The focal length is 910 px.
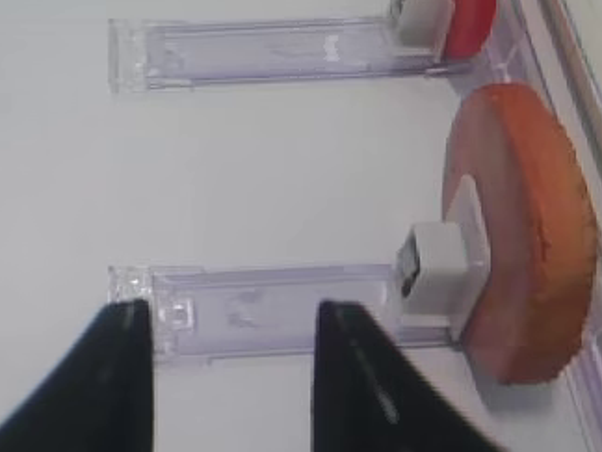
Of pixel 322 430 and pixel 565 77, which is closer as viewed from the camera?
pixel 322 430

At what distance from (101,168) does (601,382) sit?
205mm

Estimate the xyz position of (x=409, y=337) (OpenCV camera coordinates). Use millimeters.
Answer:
(39, 40, 344)

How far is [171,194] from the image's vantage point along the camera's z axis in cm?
36.7

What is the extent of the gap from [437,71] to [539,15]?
2.29 inches

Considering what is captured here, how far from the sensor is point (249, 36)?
41.1 cm

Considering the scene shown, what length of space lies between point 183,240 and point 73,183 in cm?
5.3

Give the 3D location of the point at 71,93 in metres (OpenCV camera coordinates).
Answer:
(-0.100, -0.057, 0.388)

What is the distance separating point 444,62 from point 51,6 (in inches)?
7.24

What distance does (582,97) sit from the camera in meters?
0.396

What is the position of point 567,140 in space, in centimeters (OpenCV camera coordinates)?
(7.9, -2.6, 27.7)

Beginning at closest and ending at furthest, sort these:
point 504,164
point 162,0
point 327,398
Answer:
1. point 327,398
2. point 504,164
3. point 162,0

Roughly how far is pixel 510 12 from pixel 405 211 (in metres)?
0.116

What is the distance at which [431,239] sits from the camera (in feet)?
1.038

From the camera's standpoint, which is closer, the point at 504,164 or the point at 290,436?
the point at 504,164

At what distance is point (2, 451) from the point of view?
0.081m

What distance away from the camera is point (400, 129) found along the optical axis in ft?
1.284

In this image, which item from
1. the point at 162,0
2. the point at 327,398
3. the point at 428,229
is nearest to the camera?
the point at 327,398

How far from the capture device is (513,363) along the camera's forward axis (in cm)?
29.2

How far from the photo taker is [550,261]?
0.874ft

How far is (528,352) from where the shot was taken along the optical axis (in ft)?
0.937

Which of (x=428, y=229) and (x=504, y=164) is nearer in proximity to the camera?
(x=504, y=164)

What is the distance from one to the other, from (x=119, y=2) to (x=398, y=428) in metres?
0.363
